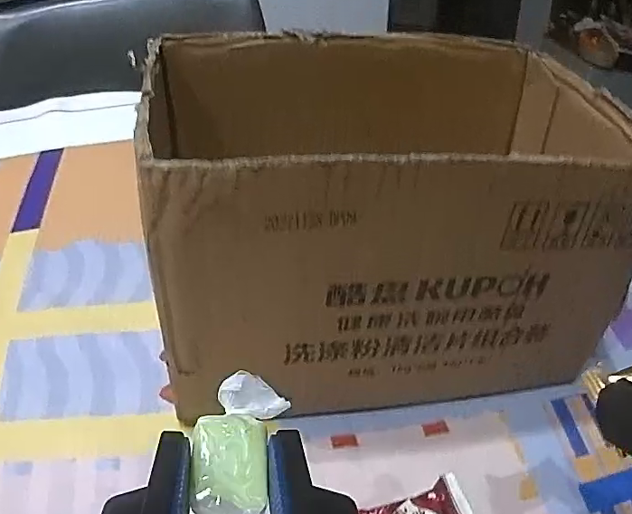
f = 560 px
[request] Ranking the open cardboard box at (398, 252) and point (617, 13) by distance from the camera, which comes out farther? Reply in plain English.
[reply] Point (617, 13) is deeper.
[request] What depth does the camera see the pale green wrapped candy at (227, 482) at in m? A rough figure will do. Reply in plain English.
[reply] Somewhere near 0.11 metres.
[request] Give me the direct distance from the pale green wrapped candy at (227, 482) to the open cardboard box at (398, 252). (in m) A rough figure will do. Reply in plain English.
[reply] 0.12 metres
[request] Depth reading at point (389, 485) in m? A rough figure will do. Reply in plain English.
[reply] Estimated at 0.25 metres.
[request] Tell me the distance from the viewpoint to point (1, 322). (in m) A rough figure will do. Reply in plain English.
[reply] 0.31 metres or so.
